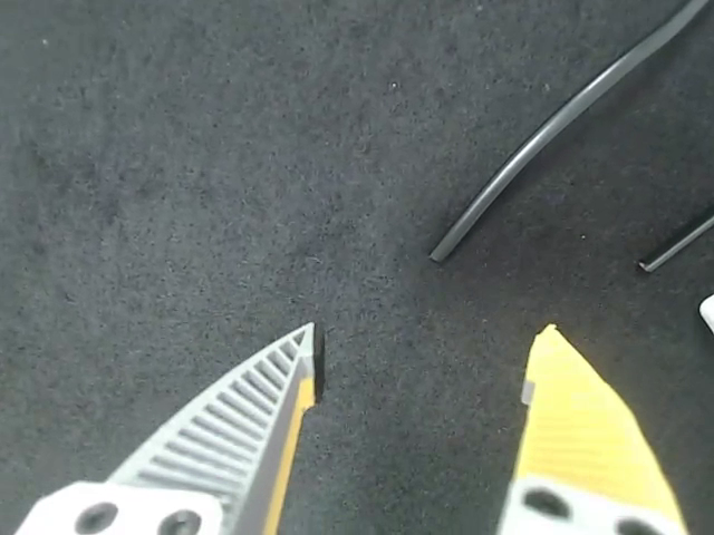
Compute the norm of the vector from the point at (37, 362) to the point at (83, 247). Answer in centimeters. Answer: 5.0 cm
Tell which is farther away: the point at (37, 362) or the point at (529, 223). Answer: the point at (37, 362)
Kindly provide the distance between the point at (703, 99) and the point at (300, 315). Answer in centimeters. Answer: 14.1 cm
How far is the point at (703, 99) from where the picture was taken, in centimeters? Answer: 14.9 cm
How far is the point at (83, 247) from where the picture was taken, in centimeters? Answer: 17.6 cm
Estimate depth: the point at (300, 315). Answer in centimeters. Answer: 17.6 cm
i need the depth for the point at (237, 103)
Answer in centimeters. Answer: 16.0 cm
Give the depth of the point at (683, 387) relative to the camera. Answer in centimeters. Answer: 17.2 cm
